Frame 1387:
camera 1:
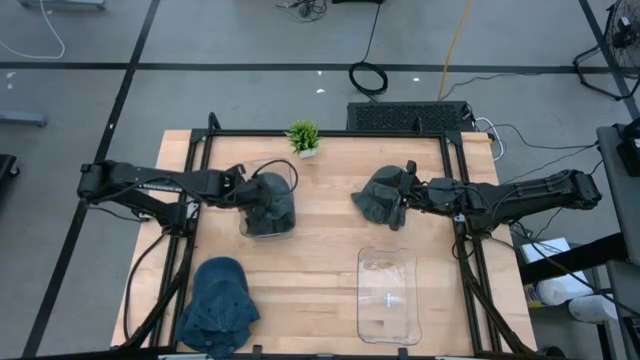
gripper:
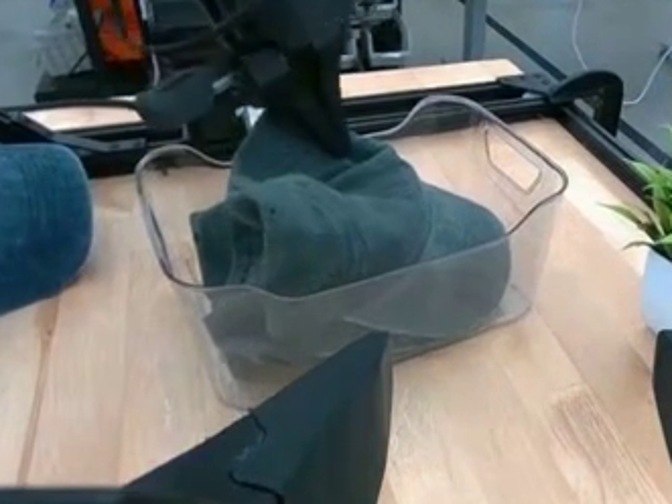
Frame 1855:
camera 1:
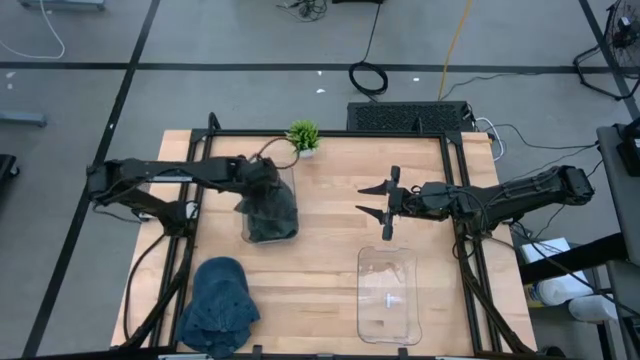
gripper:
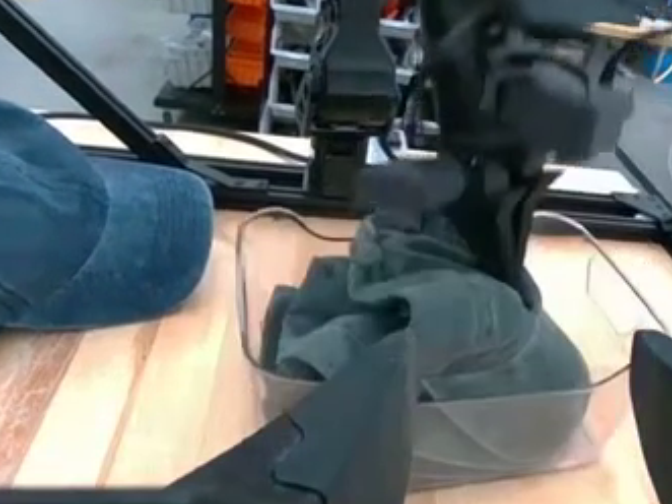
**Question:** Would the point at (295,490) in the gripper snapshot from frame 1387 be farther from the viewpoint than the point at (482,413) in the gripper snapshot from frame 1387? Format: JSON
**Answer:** {"result": false}

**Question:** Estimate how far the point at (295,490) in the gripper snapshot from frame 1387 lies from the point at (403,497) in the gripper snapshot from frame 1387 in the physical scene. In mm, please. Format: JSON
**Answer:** {"result_mm": 320}

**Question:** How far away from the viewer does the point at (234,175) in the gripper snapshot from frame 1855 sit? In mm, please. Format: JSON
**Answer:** {"result_mm": 693}

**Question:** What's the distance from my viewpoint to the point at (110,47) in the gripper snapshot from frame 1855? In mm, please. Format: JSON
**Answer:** {"result_mm": 3342}

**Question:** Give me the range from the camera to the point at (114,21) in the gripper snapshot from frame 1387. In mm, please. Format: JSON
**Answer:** {"result_mm": 2525}

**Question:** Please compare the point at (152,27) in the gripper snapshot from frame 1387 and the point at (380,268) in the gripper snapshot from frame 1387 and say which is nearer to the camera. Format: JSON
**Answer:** {"result": "point at (380,268) in the gripper snapshot from frame 1387"}

